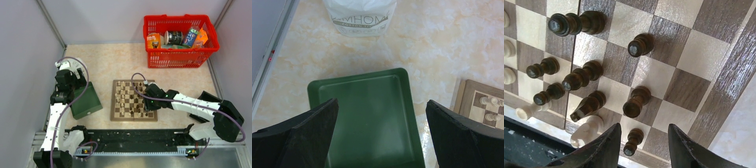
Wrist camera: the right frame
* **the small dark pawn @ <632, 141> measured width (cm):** 1.1
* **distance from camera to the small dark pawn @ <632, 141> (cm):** 16.9
